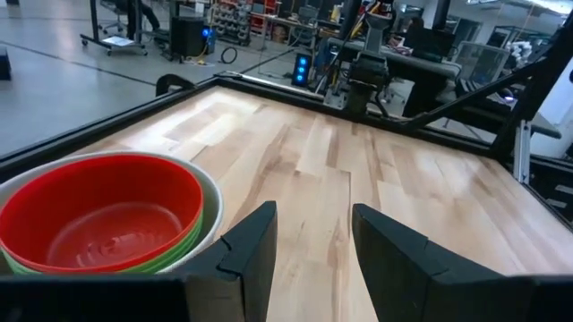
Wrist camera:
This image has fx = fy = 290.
Query: Which ways, and how much each, should the gripper shift so its fingertips land on the green bowl seen at [154, 265]?
Result: 92 mm left, then 62 mm down, then 46 mm forward
Query: How far would the fingers have to move in a straight line to touch the white bowl seen at [12, 184]?
Result: 227 mm
